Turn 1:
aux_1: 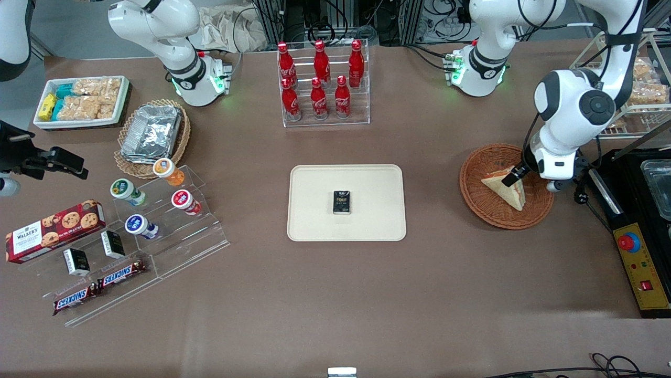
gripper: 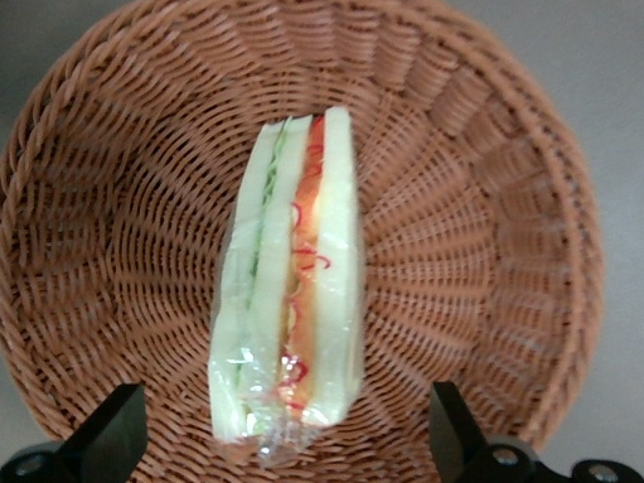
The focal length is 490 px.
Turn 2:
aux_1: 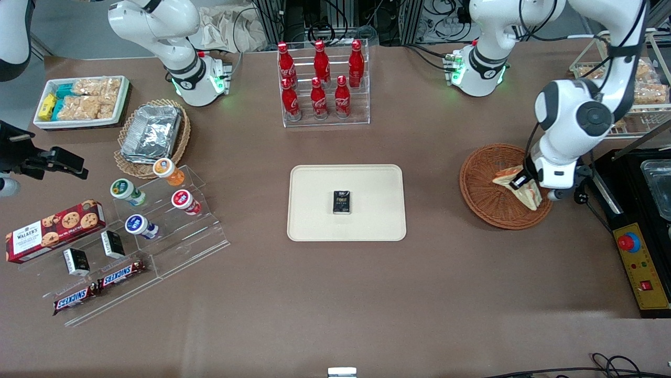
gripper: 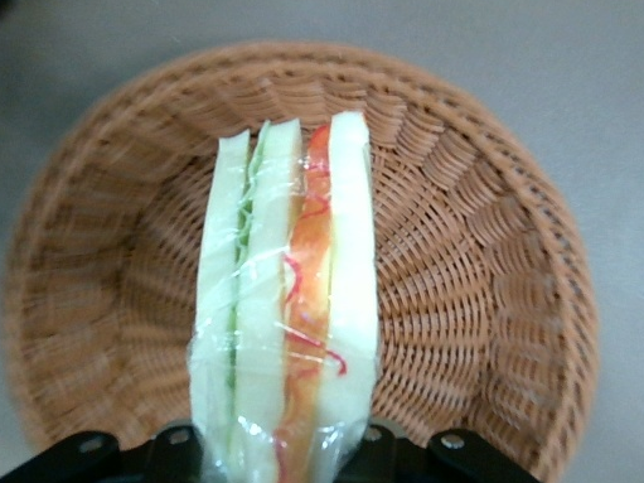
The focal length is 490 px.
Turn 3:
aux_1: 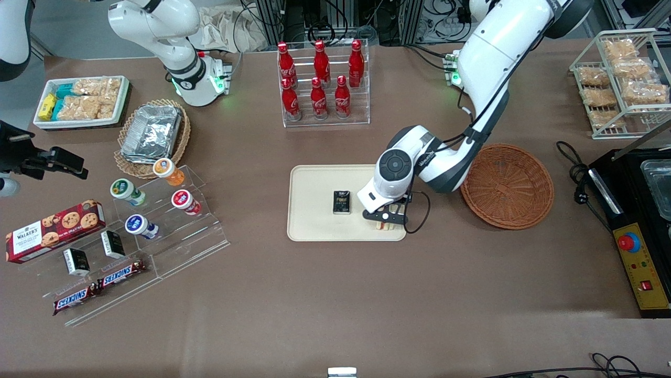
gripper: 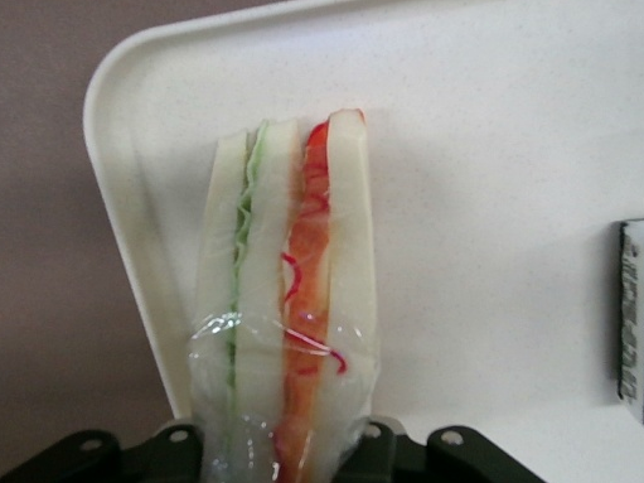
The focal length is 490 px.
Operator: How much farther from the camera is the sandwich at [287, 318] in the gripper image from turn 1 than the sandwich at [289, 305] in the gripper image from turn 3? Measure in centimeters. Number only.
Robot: 5.5
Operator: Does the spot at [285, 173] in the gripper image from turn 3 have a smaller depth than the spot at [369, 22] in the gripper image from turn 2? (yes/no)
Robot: Yes
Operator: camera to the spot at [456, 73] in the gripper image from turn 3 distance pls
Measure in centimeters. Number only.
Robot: 16.2
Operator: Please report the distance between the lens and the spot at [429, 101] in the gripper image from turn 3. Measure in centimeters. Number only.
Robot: 16.6
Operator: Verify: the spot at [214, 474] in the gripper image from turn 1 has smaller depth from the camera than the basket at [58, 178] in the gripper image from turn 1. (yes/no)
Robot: No
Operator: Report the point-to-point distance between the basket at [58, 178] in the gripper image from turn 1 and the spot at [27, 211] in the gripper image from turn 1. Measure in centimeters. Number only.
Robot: 2.1
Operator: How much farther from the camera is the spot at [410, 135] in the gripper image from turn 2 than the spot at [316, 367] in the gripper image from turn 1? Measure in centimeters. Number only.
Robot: 6.2
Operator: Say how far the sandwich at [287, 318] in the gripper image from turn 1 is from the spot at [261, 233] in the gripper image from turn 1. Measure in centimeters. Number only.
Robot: 4.1
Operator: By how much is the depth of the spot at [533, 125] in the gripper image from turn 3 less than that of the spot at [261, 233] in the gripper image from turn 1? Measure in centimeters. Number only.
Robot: 3.6
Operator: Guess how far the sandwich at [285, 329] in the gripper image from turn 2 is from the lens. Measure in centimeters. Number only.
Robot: 11.5
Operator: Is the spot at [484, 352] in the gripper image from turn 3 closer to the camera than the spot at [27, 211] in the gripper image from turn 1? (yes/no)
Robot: Yes
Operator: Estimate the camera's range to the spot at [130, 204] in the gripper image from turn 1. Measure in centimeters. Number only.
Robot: 27.0
